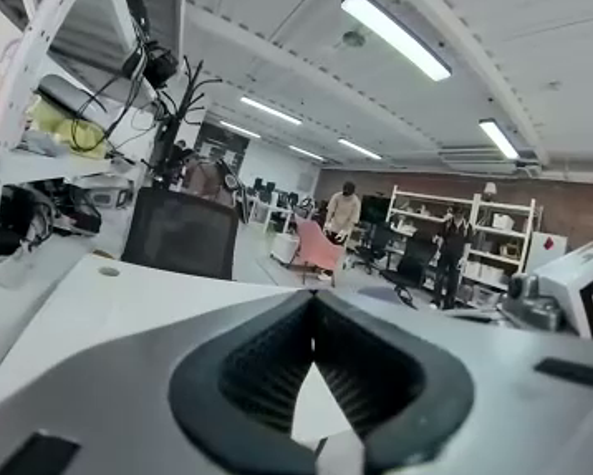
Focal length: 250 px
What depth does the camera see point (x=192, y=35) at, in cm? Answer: approximately 266.8 centimetres
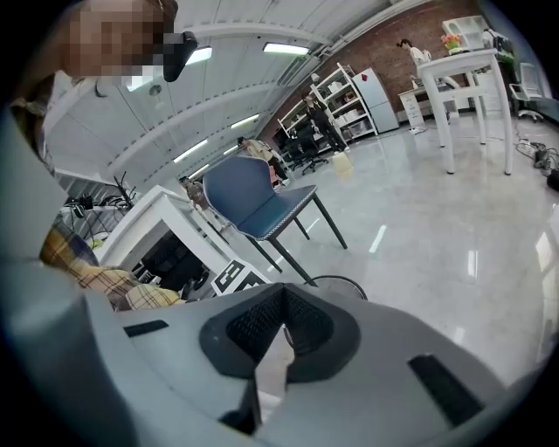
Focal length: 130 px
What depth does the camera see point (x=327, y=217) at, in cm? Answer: approximately 67.2 centimetres
